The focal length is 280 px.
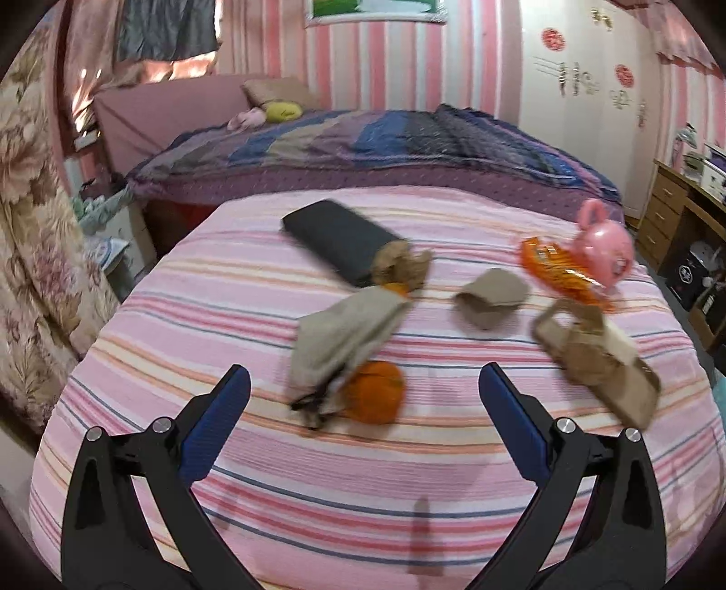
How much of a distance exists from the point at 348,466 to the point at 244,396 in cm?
7.8

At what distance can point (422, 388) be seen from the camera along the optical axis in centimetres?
17.5

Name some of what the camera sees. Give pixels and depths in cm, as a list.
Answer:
- pink striped bed (363, 476): 13.1 cm
- dark flat case (338, 240): 29.2 cm
- brown wad (492, 295): 20.4 cm
- grey cloth bag (349, 331): 16.7 cm
- brown tray (598, 363): 13.7 cm
- orange snack wrapper (563, 272): 23.0 cm

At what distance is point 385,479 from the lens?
0.128 meters

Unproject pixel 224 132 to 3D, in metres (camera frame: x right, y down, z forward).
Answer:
(-0.786, -0.889, 1.274)

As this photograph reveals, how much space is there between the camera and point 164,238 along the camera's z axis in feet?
3.699

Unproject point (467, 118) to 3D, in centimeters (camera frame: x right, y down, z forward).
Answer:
(74.8, -122.0, 164.7)

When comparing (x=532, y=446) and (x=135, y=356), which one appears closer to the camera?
(x=532, y=446)

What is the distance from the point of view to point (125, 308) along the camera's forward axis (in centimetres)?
23.0

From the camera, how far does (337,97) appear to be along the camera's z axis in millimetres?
2262

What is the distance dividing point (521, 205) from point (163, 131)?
1.798 metres

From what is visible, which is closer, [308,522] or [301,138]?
[308,522]

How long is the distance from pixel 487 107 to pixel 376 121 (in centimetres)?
171.8

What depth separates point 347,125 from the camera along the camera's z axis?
3.367 ft

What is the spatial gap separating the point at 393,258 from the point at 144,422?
0.770ft

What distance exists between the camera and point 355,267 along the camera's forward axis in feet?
0.859

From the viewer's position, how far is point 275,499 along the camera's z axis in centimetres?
11.6

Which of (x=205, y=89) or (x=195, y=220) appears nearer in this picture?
(x=195, y=220)
